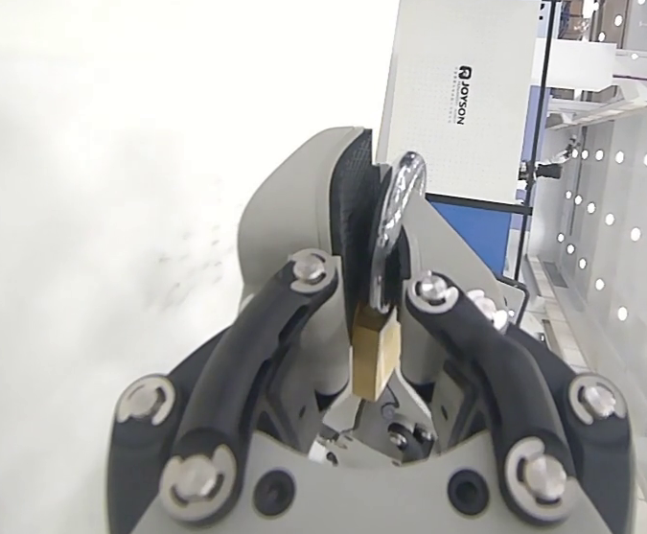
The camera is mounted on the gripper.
* **the brass padlock at (x=372, y=359) depth (from camera):** 12 cm
* **depth of the point at (x=269, y=63):** 32 cm
* **depth of the point at (x=432, y=487):** 7 cm
* **greater camera distance (the point at (x=487, y=211), the point at (x=332, y=361)):** The point at (x=487, y=211)
* **real distance the point at (x=269, y=63) to the brass padlock at (x=372, y=359):** 26 cm
* **camera-to-point at (x=593, y=138) distance:** 595 cm
* **true distance the point at (x=332, y=361) to the point at (x=587, y=236):** 720 cm
